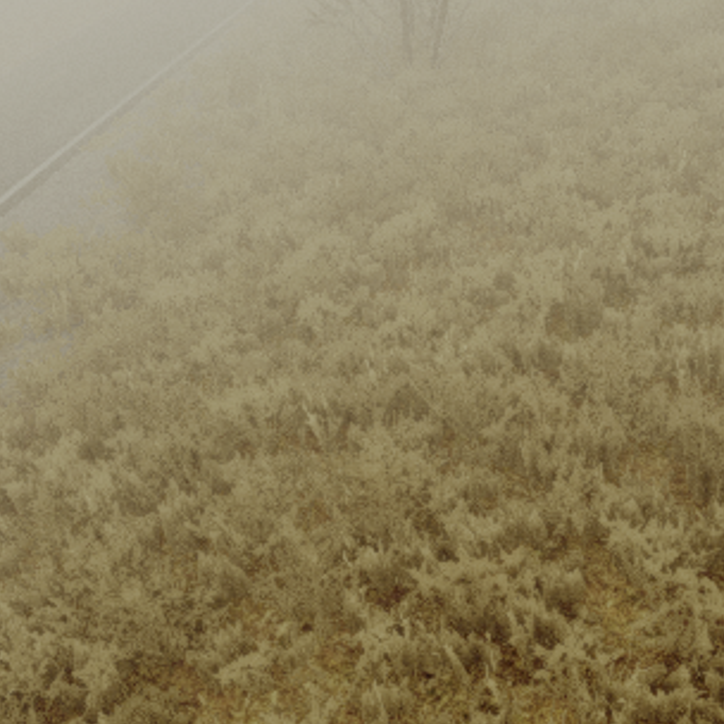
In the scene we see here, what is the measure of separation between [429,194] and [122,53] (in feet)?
48.4

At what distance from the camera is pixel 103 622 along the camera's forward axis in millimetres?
4210

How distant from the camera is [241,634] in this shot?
4.41 m

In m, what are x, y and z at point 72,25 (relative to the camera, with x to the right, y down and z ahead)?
(-11.23, -12.92, 28.75)

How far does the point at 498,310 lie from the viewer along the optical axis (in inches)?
272

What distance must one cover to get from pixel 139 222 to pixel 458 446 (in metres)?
6.41

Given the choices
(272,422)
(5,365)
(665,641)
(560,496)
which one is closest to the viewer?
(665,641)

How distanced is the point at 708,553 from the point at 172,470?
3532mm

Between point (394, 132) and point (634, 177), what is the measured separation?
3.64 meters

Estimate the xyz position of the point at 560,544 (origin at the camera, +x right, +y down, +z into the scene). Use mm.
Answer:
(1201, 1151, 4951)

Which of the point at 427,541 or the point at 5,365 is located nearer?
the point at 427,541

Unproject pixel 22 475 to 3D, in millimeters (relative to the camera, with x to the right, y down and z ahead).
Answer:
(-2950, 980, 6182)

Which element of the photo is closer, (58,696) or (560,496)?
(58,696)

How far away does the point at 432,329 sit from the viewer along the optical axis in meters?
6.97

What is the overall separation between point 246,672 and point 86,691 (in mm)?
973

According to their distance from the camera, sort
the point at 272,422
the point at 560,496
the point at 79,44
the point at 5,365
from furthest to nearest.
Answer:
1. the point at 79,44
2. the point at 5,365
3. the point at 272,422
4. the point at 560,496

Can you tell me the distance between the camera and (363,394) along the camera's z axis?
5.81m

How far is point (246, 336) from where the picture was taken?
282 inches

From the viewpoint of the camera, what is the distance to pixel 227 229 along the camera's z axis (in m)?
8.87

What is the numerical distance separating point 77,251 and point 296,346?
3.79 metres

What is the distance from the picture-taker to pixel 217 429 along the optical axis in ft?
19.3

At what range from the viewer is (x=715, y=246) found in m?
7.23
